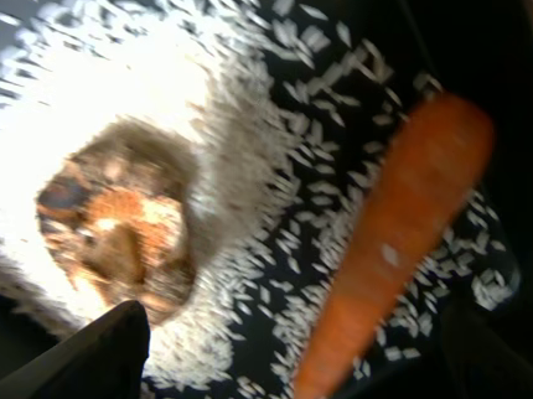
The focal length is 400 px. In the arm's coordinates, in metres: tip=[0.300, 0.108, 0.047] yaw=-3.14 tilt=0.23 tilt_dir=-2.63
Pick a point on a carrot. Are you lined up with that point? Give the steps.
Carrot: pixel (440, 146)
Where the gripper would land: (264, 222)
Gap right in the picture ≈ 0.049 m
Gap up in the picture ≈ 0.033 m
Picture right, in the arm's axes = (cos(yaw), sin(yaw)) = (cos(-3.14), sin(-3.14)) = (-1.000, -0.002)
Picture up, in the arm's axes = (-sin(yaw), cos(yaw)) = (0.002, -1.000)
Move = gap right * picture right + gap up * picture up = 0.049 * (-1.000, -0.002) + 0.033 * (0.002, -1.000) = (-0.049, -0.033) m
Goal = tip + move = (0.300, 0.108) + (-0.049, -0.033) = (0.251, 0.075) m
Length of the move = sqrt((-0.049)^2 + (-0.033)^2) = 0.059 m
Lined up (within 0.02 m)? 0.059 >= 0.02, so no
